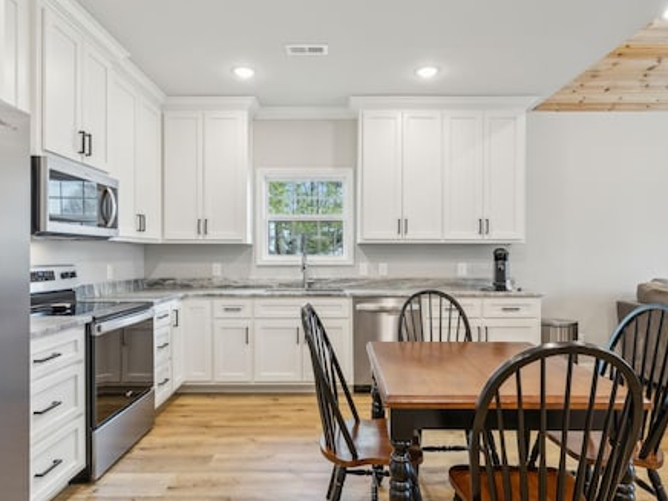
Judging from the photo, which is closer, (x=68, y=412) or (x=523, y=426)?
(x=523, y=426)

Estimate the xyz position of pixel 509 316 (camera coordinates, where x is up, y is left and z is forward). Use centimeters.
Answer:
(-53, -143, 394)

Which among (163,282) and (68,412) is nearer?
(68,412)

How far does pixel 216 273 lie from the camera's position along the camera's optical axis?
15.1 ft

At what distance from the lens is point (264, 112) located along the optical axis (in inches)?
180

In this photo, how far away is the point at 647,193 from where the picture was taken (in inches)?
186

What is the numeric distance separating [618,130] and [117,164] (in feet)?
14.9

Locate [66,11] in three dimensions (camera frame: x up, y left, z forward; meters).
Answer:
(1.26, 1.41, 2.55)

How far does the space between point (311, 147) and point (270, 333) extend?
5.96ft

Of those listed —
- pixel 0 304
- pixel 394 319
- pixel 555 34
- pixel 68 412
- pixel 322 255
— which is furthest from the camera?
pixel 322 255

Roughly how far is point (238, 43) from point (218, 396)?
2.70 m

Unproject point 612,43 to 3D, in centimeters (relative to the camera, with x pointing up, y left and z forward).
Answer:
(134, -180, 309)

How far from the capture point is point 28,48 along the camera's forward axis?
236 cm

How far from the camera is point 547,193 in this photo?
15.6 ft

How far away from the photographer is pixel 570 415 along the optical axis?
1.57 meters

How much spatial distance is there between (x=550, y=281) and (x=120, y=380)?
12.8 feet

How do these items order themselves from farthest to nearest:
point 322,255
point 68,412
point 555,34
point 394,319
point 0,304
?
1. point 322,255
2. point 394,319
3. point 555,34
4. point 68,412
5. point 0,304

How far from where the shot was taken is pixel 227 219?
425cm

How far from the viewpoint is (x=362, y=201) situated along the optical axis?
4238 millimetres

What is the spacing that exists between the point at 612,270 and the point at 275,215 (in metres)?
3.35

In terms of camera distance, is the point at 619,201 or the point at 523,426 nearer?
the point at 523,426

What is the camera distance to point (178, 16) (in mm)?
2730

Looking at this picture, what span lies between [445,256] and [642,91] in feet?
8.15
